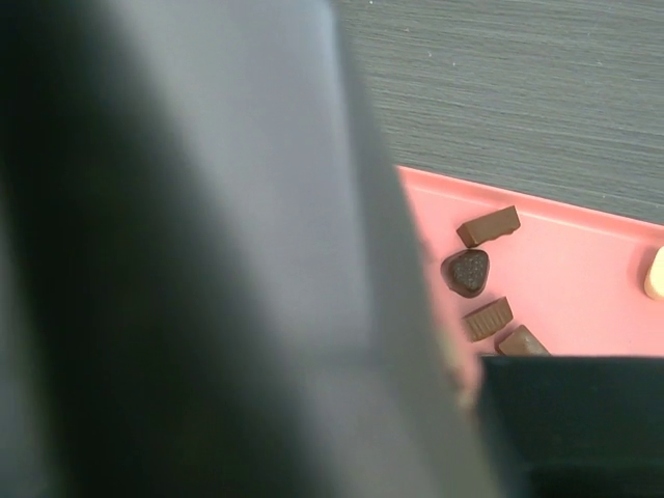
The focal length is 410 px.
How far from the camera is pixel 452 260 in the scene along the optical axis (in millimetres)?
267

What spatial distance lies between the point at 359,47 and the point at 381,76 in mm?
35

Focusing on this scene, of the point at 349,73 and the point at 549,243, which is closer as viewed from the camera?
the point at 549,243

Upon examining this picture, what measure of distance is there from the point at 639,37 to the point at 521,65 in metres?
0.092

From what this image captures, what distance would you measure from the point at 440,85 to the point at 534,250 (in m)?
0.147

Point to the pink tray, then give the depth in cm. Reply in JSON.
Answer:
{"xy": [581, 259], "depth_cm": 26.5}

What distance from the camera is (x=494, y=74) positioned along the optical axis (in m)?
0.315

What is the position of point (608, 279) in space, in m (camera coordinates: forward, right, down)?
(0.260, 0.177, 0.020)

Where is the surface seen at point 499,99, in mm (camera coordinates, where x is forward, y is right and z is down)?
(309, 127, -114)

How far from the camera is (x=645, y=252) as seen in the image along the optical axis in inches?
10.28

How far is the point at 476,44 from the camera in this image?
0.325 m

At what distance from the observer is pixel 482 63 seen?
1.046 feet

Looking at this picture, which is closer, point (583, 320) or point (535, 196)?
point (583, 320)

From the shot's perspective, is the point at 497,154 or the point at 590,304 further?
the point at 497,154

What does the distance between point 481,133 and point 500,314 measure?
138mm

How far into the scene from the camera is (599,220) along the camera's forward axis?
10.50 inches

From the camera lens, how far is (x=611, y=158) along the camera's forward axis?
11.27 inches

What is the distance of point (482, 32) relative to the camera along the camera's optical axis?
32.7cm
